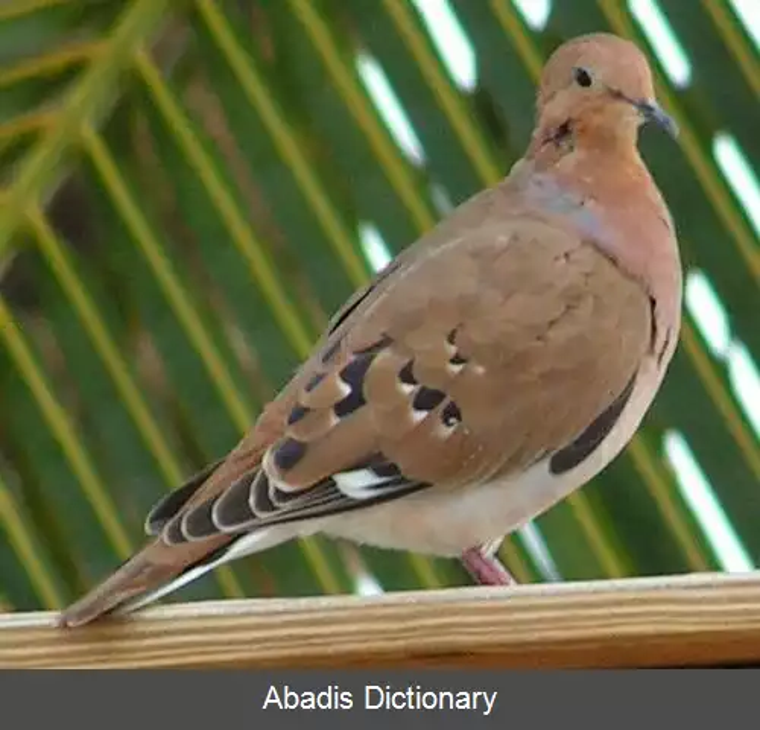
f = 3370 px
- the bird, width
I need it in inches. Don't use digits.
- four inches
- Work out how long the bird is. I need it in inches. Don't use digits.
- ten inches
